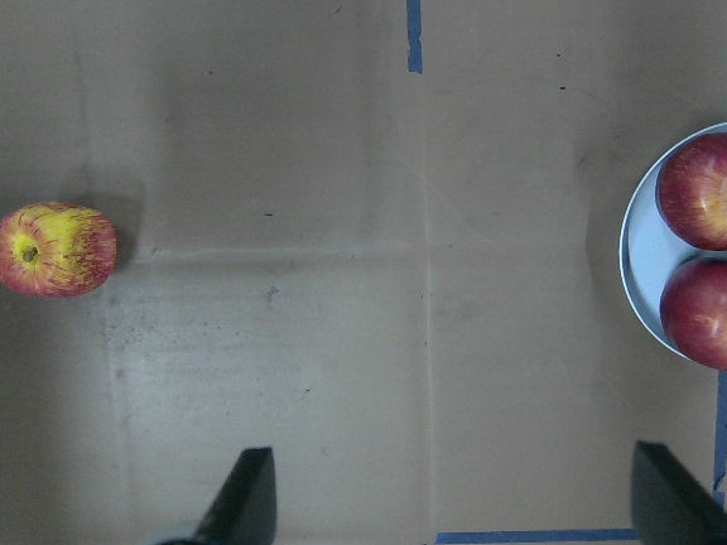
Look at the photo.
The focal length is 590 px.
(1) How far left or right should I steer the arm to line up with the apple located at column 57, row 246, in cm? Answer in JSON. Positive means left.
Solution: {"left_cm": 25}
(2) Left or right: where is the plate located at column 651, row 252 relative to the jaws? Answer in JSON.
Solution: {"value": "right"}
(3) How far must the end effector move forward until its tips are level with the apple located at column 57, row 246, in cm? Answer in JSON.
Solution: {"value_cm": 23}
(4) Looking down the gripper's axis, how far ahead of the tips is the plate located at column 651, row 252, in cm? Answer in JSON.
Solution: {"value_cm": 28}
